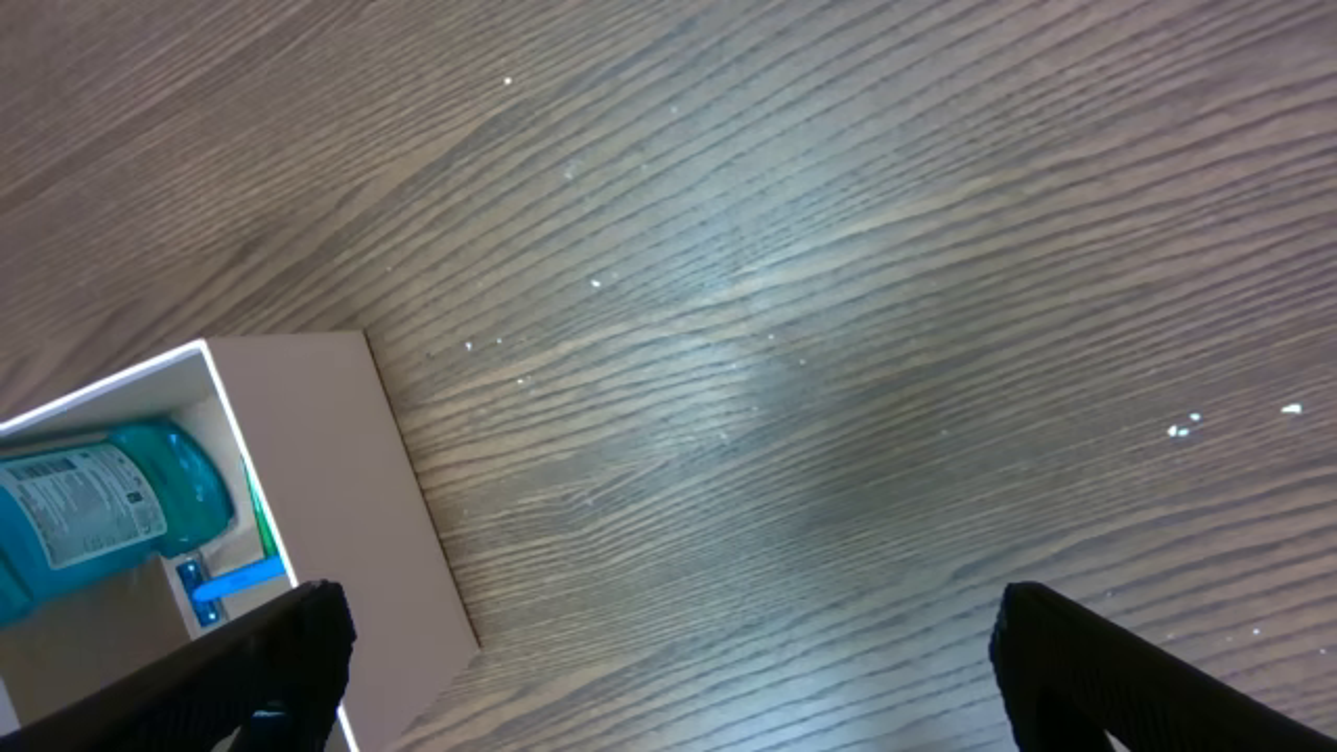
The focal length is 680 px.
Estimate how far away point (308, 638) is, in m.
0.09
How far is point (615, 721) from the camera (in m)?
0.36
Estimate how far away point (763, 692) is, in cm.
33.7
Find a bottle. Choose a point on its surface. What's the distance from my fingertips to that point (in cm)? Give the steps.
Where the fingertips would meet: pixel (661, 622), depth ≈ 9.5 cm
Bottle: pixel (113, 500), depth ≈ 33.4 cm
Ahead = object depth - fingertip depth = 33.4 - 9.5 = 23.9 cm
Right of the fingertips ≈ -27.3 cm
Down from the fingertips ≈ 2.9 cm
Distance = √(ahead² + right² + down²) = √(23.9² + (-27.3)² + 2.9²) = 36.4 cm
